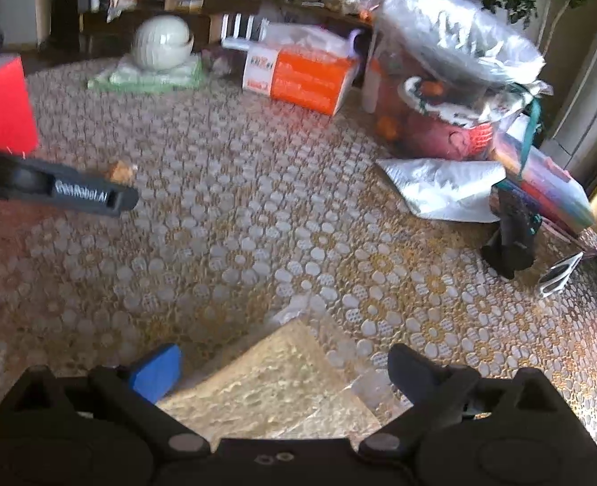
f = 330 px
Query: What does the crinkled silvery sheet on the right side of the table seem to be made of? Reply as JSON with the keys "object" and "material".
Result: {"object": "crinkled silvery sheet", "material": "foil or foil-like plastic"}
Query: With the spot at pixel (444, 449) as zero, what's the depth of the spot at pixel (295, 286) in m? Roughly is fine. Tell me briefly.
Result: 0.17 m behind.
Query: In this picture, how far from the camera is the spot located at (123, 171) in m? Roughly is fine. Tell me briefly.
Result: Roughly 0.24 m from the viewpoint.
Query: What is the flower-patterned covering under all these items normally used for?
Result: Covering and protecting a table
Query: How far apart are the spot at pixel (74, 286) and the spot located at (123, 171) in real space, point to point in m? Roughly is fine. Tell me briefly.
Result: ~0.10 m
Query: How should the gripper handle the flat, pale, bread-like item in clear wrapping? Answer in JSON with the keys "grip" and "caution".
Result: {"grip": "hold it gently by its edges", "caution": "avoid squeezing hard, as it may crumble or break"}
